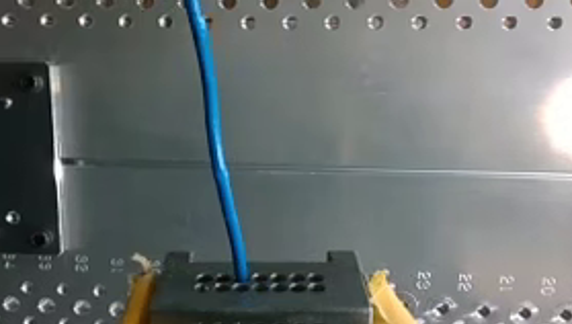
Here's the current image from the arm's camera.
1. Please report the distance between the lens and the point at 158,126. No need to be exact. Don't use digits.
thirty-one centimetres
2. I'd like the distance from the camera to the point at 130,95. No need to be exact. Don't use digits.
thirty-one centimetres
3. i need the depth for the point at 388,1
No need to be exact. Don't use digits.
thirty centimetres
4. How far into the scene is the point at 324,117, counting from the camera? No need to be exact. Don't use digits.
thirty-one centimetres
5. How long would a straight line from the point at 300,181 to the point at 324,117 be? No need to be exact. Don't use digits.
three centimetres
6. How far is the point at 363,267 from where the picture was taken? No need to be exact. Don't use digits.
thirty-two centimetres
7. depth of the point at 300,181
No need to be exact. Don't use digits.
thirty-one centimetres
